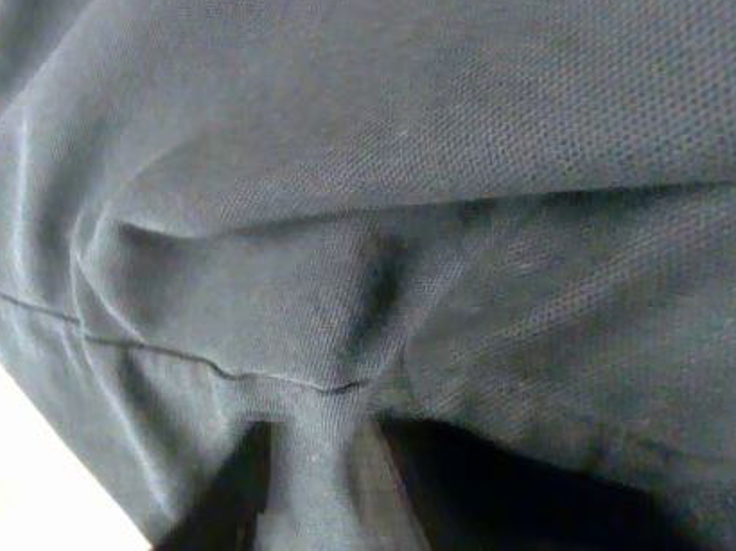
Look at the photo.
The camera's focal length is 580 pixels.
> Please report the left/right offset of the garment @ x=327, y=171 from the gripper.
right: 0.2 cm
> wrist camera vertical offset from the gripper's centerline to the garment @ x=327, y=171
up: 3.7 cm
> Moving forward 6 cm along where it's aimed, does the hand stay short of the garment @ x=327, y=171?
no
